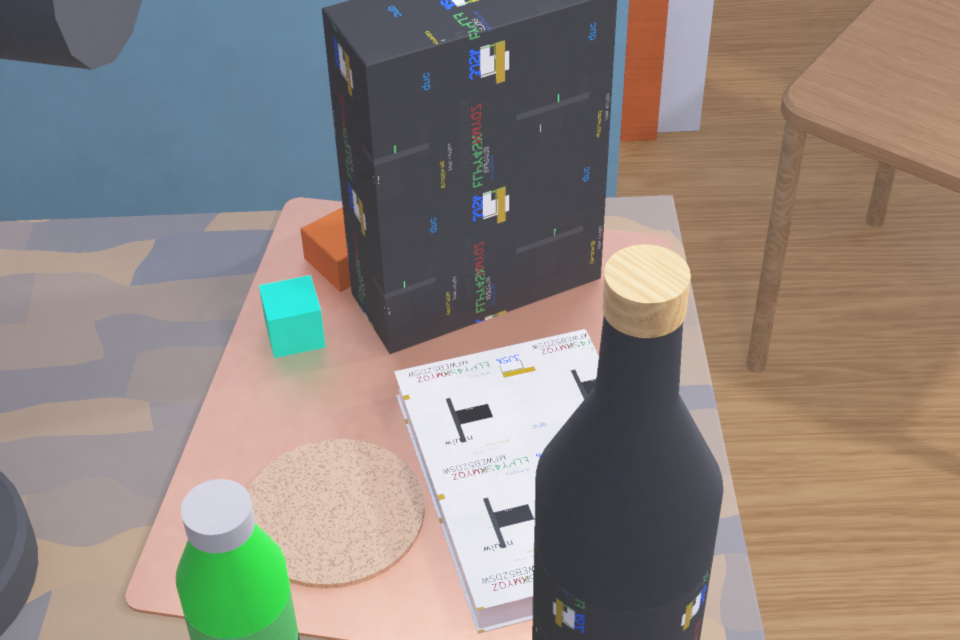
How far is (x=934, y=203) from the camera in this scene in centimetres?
233.6

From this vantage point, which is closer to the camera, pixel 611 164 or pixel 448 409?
pixel 448 409

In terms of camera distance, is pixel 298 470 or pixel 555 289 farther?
pixel 555 289

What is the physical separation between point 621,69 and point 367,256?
20.95 inches

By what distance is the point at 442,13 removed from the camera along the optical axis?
0.791 meters

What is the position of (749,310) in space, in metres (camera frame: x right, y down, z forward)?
(0.395, -0.014, 2.172)

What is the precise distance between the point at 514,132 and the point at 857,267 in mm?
1502

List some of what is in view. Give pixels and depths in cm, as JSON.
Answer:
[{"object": "bottle", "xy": [629, 477], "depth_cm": 56.0}, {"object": "box", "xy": [469, 154], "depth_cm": 83.1}]

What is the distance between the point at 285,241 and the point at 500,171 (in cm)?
19.7

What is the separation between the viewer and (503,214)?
875 millimetres

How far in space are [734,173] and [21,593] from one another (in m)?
1.787

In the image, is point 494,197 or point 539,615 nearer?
point 539,615

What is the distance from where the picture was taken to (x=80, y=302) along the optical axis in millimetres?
950

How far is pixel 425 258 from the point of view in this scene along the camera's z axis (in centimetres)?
86.9

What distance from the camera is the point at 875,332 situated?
2.136m

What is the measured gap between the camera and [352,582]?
0.787m

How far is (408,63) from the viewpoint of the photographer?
2.526 feet

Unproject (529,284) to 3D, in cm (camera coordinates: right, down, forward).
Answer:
(3.1, -2.2, 92.6)
